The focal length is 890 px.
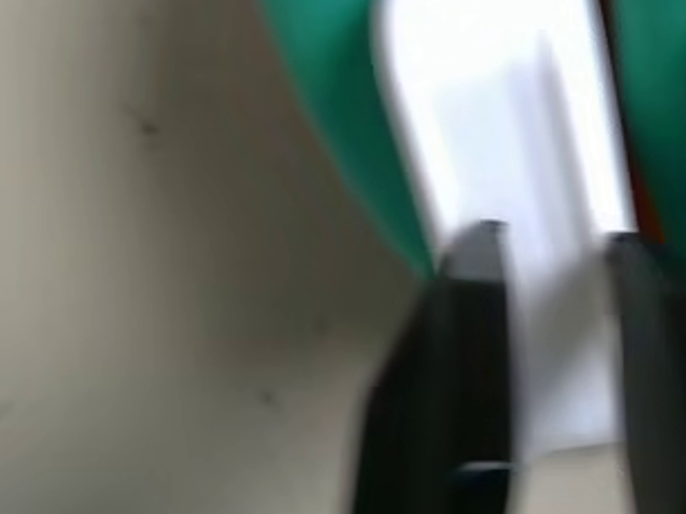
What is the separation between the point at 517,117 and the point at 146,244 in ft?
0.67

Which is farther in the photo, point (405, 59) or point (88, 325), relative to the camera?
point (88, 325)

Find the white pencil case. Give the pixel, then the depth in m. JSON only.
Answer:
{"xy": [515, 150], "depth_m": 0.132}

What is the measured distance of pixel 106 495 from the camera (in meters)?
0.29

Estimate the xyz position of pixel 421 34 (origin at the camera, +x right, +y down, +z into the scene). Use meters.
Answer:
(0.012, -0.033, 0.128)

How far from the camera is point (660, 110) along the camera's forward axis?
149 mm

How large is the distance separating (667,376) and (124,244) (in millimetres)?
241

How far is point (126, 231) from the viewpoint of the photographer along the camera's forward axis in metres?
0.31

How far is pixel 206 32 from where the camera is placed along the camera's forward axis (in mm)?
339

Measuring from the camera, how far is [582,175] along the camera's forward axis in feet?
0.43

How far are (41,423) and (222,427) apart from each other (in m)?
0.06

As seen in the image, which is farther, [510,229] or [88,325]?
[88,325]

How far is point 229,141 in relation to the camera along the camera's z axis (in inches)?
12.73

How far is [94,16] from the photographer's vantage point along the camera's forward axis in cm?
34.5

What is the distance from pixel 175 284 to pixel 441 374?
0.717 feet

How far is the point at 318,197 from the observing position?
31.6 centimetres

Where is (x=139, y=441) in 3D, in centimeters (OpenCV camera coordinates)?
(-6.2, 5.7, 29.1)
